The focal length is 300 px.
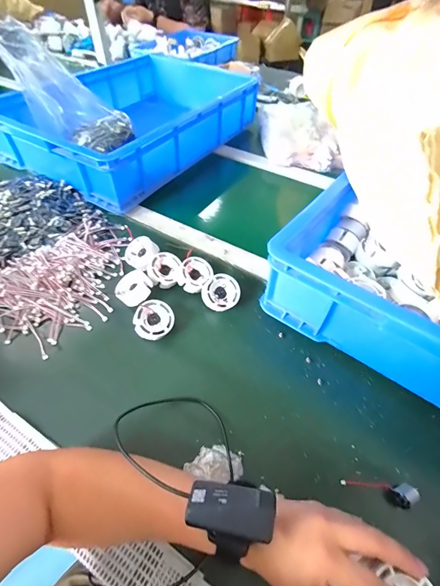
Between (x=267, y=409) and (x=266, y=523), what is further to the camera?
(x=267, y=409)

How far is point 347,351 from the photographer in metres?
0.42

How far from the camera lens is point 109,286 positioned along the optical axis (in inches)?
19.87

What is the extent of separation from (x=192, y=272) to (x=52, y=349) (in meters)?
0.24

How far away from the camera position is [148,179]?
0.62 metres

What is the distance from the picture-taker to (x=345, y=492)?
1.098ft

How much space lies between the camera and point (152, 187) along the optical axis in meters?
0.65

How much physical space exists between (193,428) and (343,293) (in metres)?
0.24

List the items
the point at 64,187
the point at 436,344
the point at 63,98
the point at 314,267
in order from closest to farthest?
1. the point at 436,344
2. the point at 314,267
3. the point at 64,187
4. the point at 63,98

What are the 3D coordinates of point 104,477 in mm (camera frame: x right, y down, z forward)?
(-108, 172, 281)

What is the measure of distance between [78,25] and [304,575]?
6.974ft

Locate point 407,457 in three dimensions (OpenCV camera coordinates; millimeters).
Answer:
(225, 197, 359)

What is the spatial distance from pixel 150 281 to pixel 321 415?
0.31m

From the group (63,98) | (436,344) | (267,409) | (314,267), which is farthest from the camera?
(63,98)

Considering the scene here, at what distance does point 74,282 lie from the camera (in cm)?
49.5

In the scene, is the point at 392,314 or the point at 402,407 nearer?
the point at 392,314

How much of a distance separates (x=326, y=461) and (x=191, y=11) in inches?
77.24

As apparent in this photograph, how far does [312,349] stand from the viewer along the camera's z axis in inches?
17.13

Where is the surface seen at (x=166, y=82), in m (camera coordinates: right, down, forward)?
(-0.177, -0.701, 0.996)

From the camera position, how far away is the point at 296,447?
37.1cm

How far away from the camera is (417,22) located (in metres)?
0.47

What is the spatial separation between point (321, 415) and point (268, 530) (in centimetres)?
18.2

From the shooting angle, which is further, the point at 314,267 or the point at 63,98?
the point at 63,98
